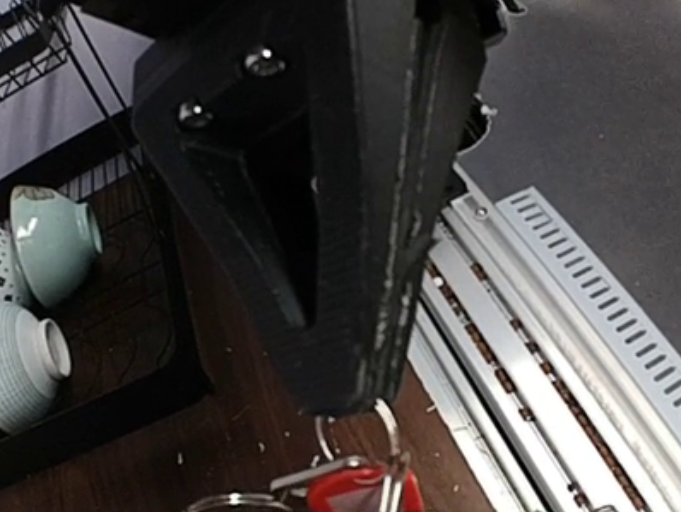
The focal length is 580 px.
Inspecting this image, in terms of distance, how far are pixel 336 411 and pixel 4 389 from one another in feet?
1.25

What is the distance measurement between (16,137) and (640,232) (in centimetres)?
66.9

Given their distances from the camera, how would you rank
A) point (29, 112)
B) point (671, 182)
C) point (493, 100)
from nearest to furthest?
point (671, 182) < point (493, 100) < point (29, 112)

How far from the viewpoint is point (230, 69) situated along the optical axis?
0.10 m

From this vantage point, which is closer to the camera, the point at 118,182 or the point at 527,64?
the point at 527,64

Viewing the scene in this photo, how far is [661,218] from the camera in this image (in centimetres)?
41.5

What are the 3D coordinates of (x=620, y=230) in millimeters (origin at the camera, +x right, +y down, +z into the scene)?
(220, -21, 418)

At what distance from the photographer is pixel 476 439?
1.150 feet

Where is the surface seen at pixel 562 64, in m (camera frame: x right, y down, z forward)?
(0.237, -0.208, 0.567)

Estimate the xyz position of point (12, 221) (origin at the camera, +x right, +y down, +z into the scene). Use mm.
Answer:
(-285, -31, 447)

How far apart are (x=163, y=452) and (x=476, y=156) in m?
0.36

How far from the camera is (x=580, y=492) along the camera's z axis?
309 millimetres

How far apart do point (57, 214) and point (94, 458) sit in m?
0.21

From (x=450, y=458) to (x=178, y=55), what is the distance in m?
0.31

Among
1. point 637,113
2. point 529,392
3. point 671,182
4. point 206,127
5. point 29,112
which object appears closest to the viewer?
point 206,127

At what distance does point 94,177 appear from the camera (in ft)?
2.12

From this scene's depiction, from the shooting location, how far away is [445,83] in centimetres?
10.4

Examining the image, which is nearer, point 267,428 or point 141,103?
point 141,103

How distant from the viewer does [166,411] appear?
1.287ft

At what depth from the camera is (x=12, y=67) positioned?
0.38m

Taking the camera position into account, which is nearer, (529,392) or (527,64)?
(529,392)

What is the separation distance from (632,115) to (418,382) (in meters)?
0.34

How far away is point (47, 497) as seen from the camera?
39.3cm
